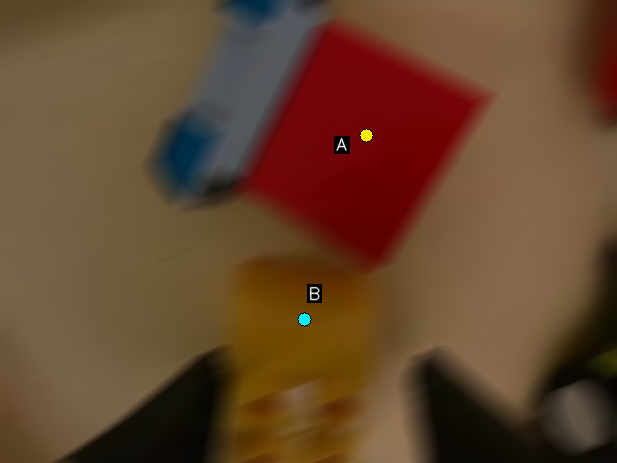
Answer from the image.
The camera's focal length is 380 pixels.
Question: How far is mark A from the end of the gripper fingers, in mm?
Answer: 60

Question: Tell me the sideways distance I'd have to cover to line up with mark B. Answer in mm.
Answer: 3 left

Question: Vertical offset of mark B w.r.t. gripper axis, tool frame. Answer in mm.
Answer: 19 up

